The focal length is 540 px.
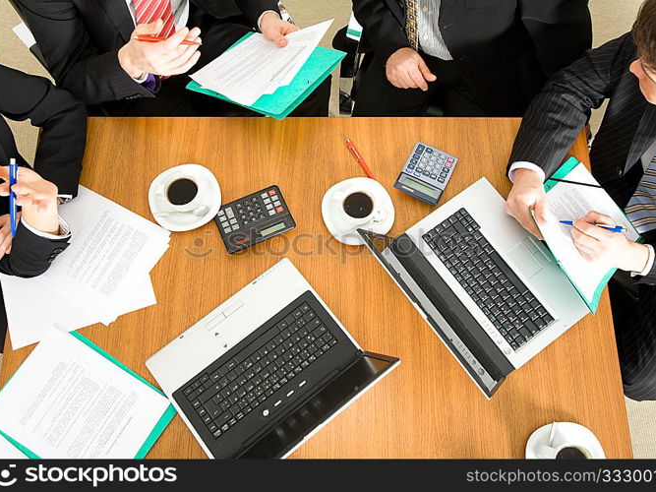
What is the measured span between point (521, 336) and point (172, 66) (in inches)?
36.6

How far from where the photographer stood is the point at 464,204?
1145 millimetres

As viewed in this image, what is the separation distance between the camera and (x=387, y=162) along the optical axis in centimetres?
119

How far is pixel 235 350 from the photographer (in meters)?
1.05

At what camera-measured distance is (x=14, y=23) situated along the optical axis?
7.42 ft

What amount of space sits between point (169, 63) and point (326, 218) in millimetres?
486

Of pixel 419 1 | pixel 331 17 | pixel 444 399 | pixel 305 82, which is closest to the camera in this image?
pixel 444 399

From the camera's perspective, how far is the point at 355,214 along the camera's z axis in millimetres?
1141

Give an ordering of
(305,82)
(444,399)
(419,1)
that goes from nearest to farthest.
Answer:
(444,399) < (305,82) < (419,1)

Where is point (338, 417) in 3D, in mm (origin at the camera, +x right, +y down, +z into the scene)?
(20, 321, 1013)

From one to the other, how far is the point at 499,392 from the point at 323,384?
1.09ft

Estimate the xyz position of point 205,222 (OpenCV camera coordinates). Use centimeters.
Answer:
(-26, -5, 113)

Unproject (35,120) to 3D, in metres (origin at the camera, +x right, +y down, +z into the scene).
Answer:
(-0.66, -0.28, 1.23)

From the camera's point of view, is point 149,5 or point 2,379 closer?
point 2,379

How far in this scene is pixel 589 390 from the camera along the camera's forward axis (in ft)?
3.33

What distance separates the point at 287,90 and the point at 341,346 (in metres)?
0.58

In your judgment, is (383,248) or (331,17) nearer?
(383,248)

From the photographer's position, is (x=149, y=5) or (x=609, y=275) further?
(x=149, y=5)

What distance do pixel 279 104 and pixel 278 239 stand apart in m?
0.30

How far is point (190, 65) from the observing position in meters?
1.22

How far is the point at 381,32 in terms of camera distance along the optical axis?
153cm

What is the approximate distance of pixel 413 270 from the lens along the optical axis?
1.06 metres

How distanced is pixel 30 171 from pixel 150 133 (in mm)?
262
